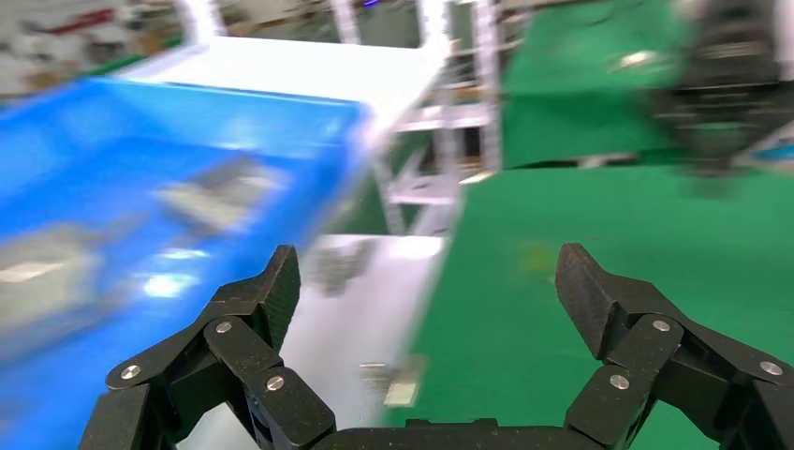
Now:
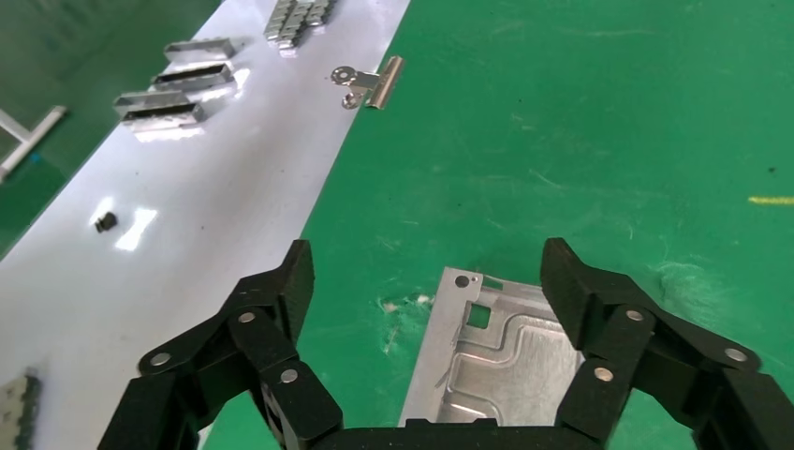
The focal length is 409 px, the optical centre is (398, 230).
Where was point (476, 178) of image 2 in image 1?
out of view
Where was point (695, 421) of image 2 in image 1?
on the gripper
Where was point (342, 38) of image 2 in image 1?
[374, 292]
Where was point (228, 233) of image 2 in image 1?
out of view
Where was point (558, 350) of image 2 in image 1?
out of view
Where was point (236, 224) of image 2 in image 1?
out of view
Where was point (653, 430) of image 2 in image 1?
out of view
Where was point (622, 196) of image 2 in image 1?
out of view
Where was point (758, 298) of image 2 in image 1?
out of view
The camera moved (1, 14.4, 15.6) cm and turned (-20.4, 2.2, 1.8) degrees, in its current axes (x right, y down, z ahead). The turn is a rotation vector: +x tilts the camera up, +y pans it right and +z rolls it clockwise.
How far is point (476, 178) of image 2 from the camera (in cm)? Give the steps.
In image 1: out of view, so can't triangulate
Depth ~ 31.9 cm
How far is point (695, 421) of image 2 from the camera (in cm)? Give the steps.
In image 1: it moves with the camera, so can't triangulate
Depth ~ 9.9 cm
